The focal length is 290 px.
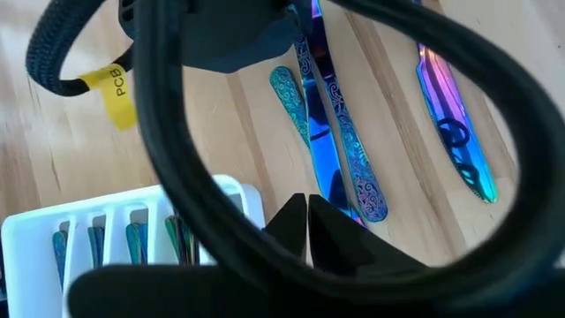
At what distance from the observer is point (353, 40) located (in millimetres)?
223

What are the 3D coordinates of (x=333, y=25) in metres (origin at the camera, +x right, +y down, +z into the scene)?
(0.042, -0.106, 0.229)

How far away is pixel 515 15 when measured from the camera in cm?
18.4

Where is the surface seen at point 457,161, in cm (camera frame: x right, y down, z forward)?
(11.9, 0.2, 19.2)

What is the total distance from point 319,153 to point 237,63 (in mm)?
104

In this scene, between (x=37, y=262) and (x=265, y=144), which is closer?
(x=265, y=144)

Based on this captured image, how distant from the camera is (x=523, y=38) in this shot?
18.2 cm

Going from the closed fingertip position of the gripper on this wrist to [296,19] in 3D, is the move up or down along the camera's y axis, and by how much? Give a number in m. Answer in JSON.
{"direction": "up", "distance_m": 0.080}

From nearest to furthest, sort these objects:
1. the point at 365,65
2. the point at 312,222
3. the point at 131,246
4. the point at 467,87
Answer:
the point at 312,222 < the point at 467,87 < the point at 365,65 < the point at 131,246

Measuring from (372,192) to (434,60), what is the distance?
0.336 feet

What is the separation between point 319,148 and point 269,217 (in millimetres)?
74

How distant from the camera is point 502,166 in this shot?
0.19 m

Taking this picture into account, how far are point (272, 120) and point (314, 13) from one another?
93 mm

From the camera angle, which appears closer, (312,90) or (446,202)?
(446,202)

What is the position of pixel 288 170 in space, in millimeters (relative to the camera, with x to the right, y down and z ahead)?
(6, 10, 242)

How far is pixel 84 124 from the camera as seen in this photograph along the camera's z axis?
33.4cm

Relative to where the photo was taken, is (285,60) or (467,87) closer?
(467,87)

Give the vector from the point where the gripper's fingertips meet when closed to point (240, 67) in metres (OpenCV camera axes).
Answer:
(-0.032, -0.067, 0.044)

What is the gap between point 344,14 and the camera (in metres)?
0.23

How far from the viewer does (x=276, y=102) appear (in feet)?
0.81

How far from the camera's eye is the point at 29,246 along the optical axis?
319 millimetres

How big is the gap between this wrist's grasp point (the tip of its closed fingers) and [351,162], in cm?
11.8

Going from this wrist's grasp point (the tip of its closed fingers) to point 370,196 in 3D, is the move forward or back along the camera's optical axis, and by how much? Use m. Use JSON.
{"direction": "forward", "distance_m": 0.104}

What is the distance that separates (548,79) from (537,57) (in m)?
0.02

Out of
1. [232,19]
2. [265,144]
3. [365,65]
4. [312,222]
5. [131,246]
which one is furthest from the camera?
[131,246]

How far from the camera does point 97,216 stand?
1.031ft

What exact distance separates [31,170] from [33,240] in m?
0.10
